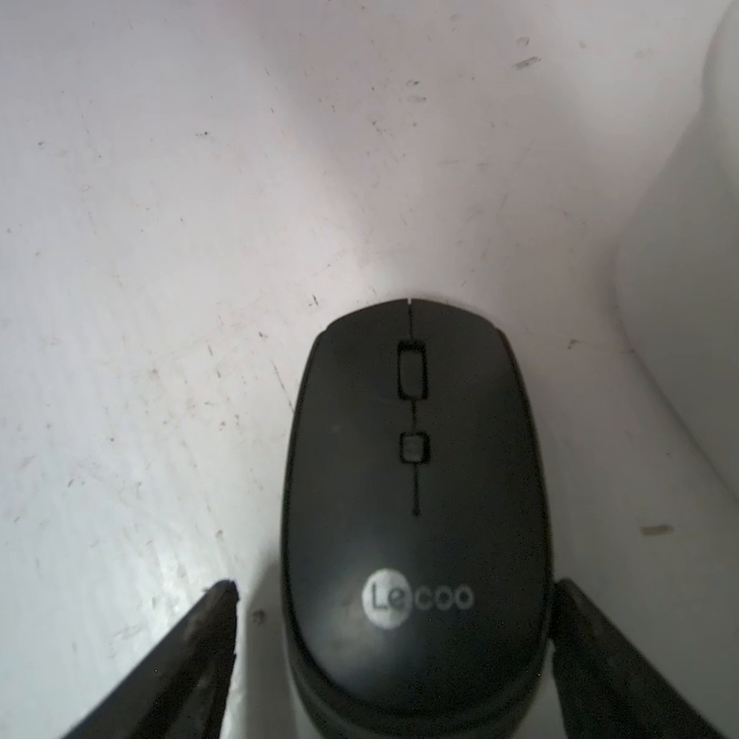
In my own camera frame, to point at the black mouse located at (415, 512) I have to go up.
